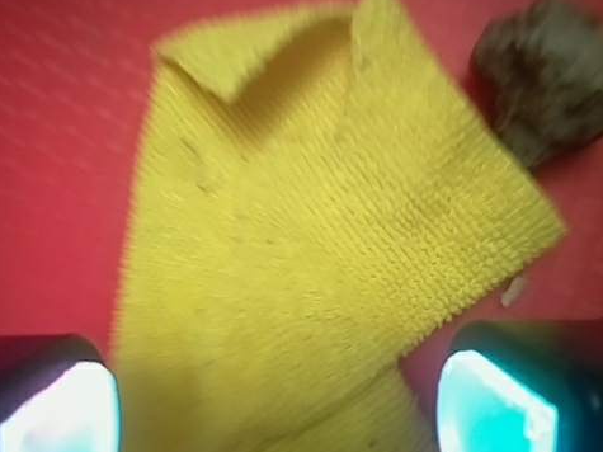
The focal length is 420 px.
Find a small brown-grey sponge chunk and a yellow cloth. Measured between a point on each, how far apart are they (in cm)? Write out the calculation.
Small brown-grey sponge chunk: pixel (555, 74), depth ≈ 8.0 cm
Yellow cloth: pixel (318, 271), depth ≈ 10.4 cm
Offset in the image plane ≈ 6.2 cm
Depth offset = 10.4 - 8.0 = 2.4 cm
Straight-line distance = √(offset in the image plane² + depth offset²) = √(6.2² + 2.4²) = 6.6 cm
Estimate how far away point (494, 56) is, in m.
0.093
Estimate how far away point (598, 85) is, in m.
0.078
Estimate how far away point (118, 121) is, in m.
0.127
